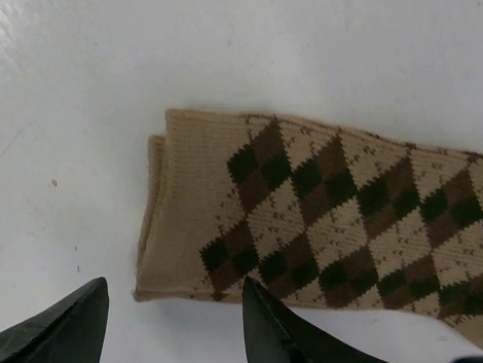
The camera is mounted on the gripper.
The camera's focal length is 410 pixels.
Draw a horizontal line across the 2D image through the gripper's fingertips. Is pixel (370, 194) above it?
Yes.
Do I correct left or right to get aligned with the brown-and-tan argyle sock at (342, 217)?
Right.
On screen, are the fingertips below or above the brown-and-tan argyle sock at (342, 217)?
Below.
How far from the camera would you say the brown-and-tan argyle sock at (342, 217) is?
Approximately 16 cm.
